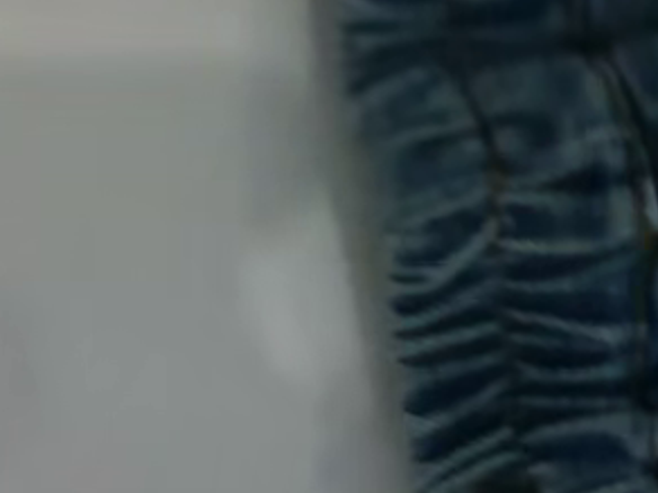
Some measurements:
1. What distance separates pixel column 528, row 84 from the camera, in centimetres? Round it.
23 centimetres
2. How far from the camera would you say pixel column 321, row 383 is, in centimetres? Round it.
23 centimetres
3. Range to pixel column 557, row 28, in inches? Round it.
9 inches
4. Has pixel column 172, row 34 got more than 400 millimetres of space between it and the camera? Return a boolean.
false
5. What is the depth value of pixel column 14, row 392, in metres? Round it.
0.22 metres
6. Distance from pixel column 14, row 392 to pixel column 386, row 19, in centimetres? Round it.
9 centimetres
